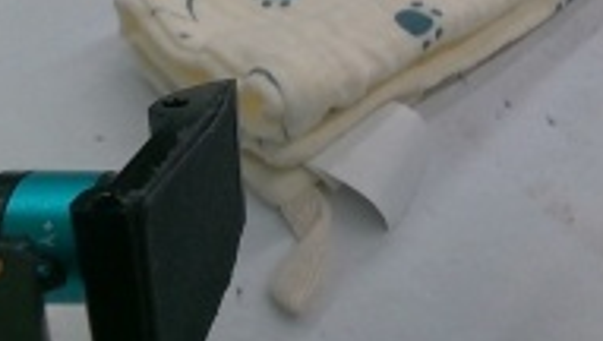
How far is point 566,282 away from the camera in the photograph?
173 mm

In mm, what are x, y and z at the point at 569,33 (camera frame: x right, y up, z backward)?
(93, 47, -225)

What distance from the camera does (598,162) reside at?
194 millimetres

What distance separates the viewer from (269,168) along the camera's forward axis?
0.583 feet

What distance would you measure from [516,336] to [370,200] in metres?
0.05

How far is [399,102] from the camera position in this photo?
0.617 feet

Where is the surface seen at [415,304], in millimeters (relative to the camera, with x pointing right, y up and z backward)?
(28, -32, -169)

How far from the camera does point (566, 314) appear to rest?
6.62 inches

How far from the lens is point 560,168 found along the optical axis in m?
0.19

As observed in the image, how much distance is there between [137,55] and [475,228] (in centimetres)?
10.3

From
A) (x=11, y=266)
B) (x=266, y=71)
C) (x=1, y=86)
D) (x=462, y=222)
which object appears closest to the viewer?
(x=11, y=266)

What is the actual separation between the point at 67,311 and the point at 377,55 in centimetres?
9.3

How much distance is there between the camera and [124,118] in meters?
0.20

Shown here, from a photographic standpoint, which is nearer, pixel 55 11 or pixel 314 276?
pixel 314 276

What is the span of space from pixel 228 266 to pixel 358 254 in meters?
0.08

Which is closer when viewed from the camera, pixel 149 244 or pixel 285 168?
pixel 149 244

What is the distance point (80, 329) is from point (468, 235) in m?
0.10

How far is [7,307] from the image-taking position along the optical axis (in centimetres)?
6.6

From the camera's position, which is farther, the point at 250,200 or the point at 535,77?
the point at 535,77

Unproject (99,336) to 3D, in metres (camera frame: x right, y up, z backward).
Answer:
(-0.021, -0.017, -0.077)

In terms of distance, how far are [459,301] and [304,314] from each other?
0.124 feet

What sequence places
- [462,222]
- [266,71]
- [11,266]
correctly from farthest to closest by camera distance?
[462,222] > [266,71] > [11,266]

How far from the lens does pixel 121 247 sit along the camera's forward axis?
7.3 centimetres
